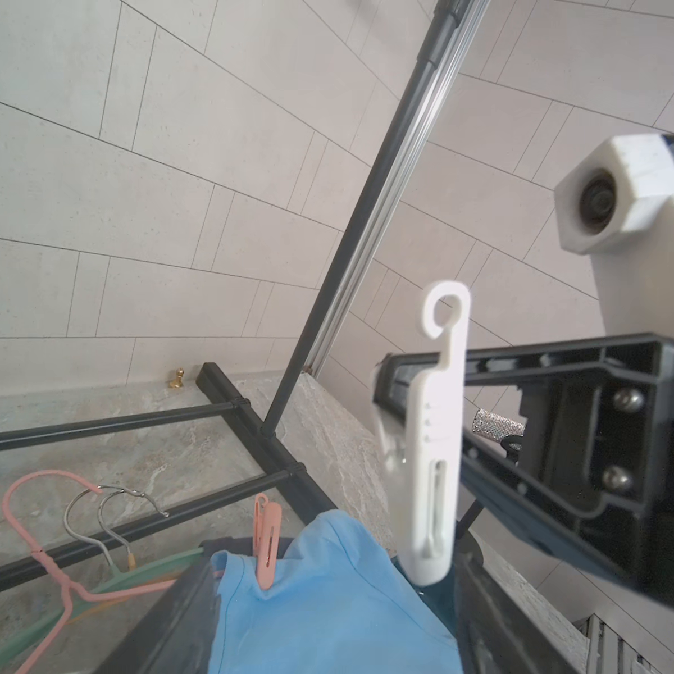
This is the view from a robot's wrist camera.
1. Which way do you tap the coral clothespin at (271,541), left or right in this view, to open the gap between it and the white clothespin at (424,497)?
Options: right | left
left
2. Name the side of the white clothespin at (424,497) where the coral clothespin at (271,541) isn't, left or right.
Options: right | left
right
